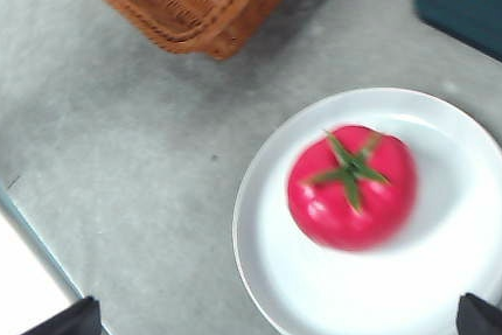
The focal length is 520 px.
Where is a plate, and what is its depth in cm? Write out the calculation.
Pixel: (377, 306)
Edge pixels: (272, 324), (480, 127)
Size in pixels = √((480 - 272)² + (324 - 127)²) = 286 px
Actual size ≈ 18.4 cm
Depth = focal length × actual size / size in pixels = 520 × 18.4 / 286 = 33.5 cm
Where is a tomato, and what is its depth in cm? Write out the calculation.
Pixel: (354, 180)
Edge pixels: (291, 172), (413, 203)
Size in pixels = √((413 - 291)² + (203 - 172)²) = 126 px
Actual size ≈ 7.5 cm
Depth = focal length × actual size / size in pixels = 520 × 7.5 / 126 = 31.0 cm
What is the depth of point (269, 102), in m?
0.43
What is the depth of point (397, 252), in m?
0.34
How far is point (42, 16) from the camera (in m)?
0.59
